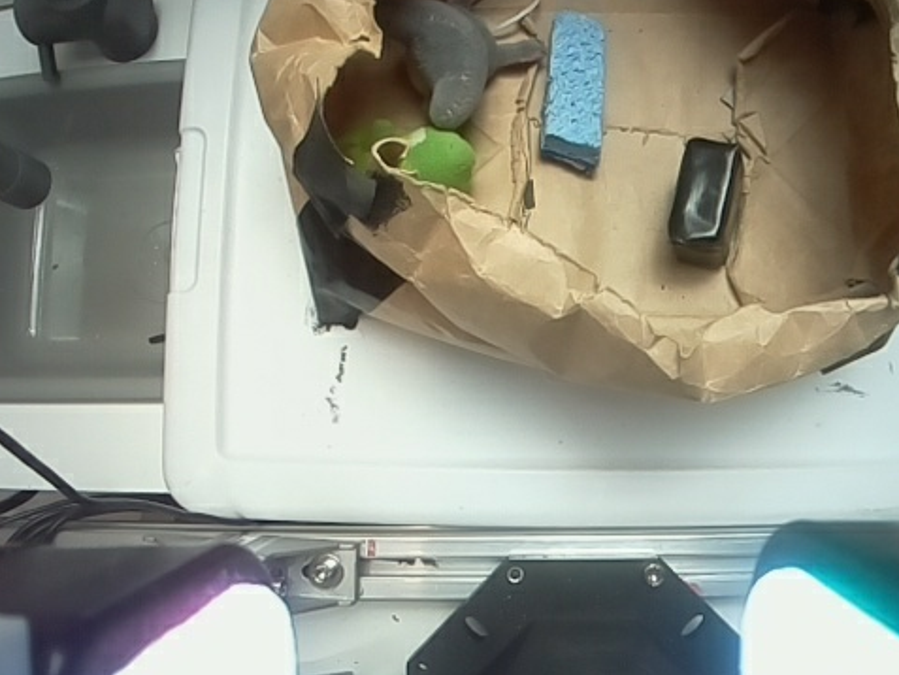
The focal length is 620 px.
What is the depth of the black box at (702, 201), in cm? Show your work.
Actual span ~ 2.4 cm
Opposite edges: (674, 197), (732, 206)
Apparent span = sqrt((732 - 674)**2 + (206 - 197)**2) = 59 px
Depth = focal length * actual span / apparent span = 620 * 2.4 / 59 = 25.2 cm
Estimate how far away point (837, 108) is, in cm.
28.8
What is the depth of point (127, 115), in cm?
31.5
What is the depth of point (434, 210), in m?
0.183
